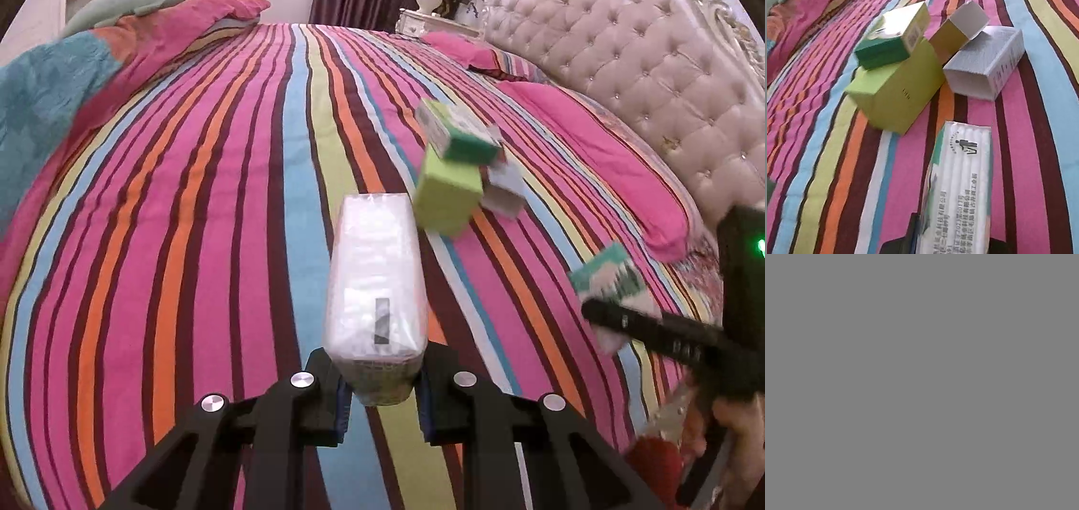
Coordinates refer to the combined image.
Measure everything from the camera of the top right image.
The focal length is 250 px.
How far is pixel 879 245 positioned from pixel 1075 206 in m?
0.141

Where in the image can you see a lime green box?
(896, 95)

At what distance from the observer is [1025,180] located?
155 millimetres

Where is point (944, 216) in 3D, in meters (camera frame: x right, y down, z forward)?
(0.007, 0.028, 0.075)

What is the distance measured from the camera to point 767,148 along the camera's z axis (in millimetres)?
340

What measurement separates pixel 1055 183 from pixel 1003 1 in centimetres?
32.2

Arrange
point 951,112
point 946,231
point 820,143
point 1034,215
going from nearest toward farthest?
point 946,231, point 1034,215, point 951,112, point 820,143

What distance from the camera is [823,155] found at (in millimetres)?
261

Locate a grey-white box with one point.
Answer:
[984,62]

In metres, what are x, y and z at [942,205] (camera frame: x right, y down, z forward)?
(0.006, 0.025, 0.077)

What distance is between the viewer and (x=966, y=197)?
0.079 meters

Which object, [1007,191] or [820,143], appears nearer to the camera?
[1007,191]

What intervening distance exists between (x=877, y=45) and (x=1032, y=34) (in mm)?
185

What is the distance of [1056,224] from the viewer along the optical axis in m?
0.127

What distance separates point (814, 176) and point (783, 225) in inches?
2.51

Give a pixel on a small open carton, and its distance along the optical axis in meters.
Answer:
(960,27), 0.212 meters

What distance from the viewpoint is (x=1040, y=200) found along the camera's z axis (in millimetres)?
141

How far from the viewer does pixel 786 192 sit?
9.81 inches

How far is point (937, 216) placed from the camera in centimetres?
7.5

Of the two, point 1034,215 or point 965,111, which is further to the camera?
point 965,111
